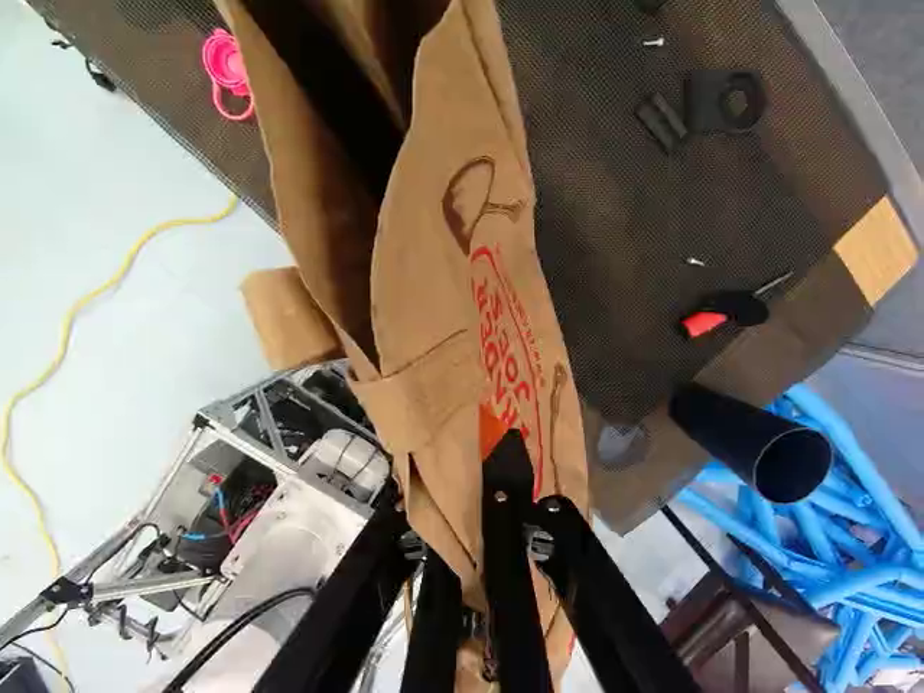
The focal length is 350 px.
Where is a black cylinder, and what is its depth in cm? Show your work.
Location: (752, 441)
Edge pixels: (734, 470), (760, 410)
Span in pixels = sqrt((760 - 734)**2 + (470 - 410)**2) = 65 px
Physical span ~ 7.4 cm
Depth = focal length * physical span / span in pixels = 350 * 7.4 / 65 = 39.8 cm
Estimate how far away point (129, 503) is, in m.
1.21
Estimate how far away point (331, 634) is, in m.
0.09
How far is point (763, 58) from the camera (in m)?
0.40
